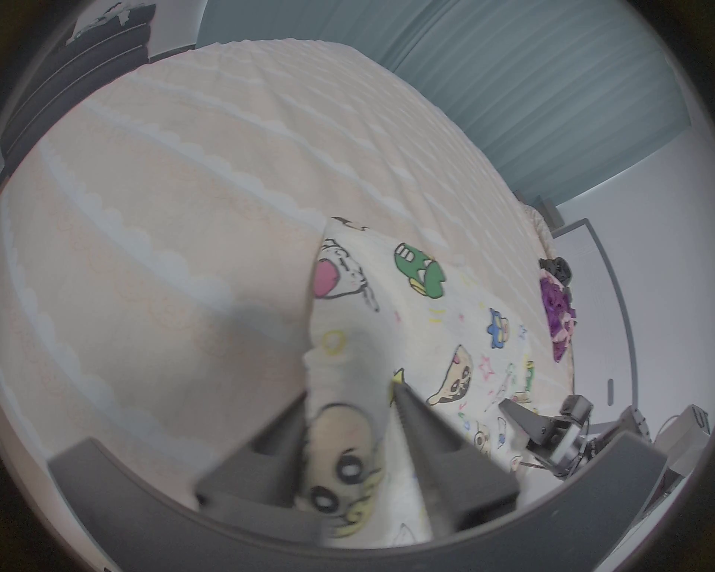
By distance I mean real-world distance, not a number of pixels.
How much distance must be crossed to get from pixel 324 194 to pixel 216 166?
0.282 feet

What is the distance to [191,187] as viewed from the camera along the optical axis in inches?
3.69

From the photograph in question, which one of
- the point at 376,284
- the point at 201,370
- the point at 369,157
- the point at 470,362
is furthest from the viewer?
the point at 369,157

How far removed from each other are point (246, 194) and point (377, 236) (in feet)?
0.329

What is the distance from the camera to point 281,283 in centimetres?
10.8

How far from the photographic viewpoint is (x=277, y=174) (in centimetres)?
13.0

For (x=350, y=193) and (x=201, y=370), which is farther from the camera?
(x=350, y=193)

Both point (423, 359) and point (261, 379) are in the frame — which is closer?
point (261, 379)

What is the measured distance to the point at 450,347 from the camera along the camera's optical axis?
0.488ft

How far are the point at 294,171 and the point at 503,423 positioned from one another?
1.180ft

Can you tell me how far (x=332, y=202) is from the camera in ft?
0.487

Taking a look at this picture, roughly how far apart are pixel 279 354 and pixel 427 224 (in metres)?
0.201

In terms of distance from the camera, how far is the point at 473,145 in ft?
2.640

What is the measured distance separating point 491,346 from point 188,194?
29.3cm

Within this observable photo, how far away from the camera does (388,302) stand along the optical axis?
0.127 meters

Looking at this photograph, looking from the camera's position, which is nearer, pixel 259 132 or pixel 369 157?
pixel 259 132

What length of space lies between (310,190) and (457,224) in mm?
220

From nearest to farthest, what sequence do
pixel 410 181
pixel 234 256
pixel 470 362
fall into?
pixel 234 256, pixel 470 362, pixel 410 181

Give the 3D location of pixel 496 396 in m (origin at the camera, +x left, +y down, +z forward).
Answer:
(-0.153, 0.121, 0.164)

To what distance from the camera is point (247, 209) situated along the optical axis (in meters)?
0.111

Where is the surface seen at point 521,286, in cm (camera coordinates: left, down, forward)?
(-39.7, 0.1, 37.6)

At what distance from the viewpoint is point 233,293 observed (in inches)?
3.66

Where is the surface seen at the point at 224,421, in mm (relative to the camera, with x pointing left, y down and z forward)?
(64, 66, 70)
